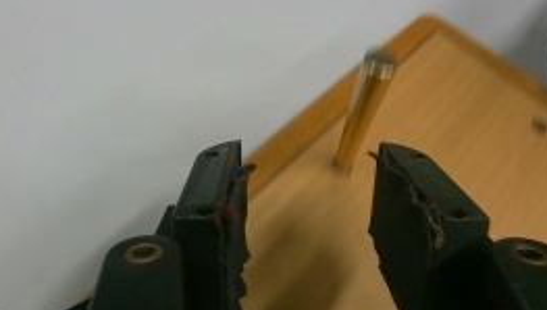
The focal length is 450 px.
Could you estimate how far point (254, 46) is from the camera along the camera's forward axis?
0.594ft

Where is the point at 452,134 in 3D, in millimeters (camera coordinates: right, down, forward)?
(58, -7, 146)

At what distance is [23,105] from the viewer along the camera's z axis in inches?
5.90

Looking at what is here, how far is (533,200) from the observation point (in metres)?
0.137

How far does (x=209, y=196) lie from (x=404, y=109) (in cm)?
9.3

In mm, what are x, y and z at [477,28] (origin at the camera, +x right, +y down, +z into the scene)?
(95, -59, 211)

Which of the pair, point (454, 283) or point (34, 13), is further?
point (34, 13)

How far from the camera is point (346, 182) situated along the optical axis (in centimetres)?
13.0

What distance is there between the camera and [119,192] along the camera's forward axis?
0.139 meters

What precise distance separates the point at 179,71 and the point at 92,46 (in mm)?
34

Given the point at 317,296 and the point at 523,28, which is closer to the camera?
the point at 317,296

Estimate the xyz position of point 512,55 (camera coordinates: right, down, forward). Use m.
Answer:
(0.108, -0.045, 0.205)

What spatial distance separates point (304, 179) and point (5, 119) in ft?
0.327

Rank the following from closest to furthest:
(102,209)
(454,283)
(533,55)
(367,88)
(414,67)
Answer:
(454,283)
(367,88)
(102,209)
(414,67)
(533,55)

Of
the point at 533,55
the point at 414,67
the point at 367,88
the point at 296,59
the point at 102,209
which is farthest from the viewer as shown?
the point at 533,55

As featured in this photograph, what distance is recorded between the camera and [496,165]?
14.2cm

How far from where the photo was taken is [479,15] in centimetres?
21.7

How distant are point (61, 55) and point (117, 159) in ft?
0.163

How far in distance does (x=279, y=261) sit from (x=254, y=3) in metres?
0.122

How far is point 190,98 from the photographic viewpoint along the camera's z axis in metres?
0.162

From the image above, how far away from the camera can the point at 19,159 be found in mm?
139

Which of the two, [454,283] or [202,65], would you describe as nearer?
[454,283]
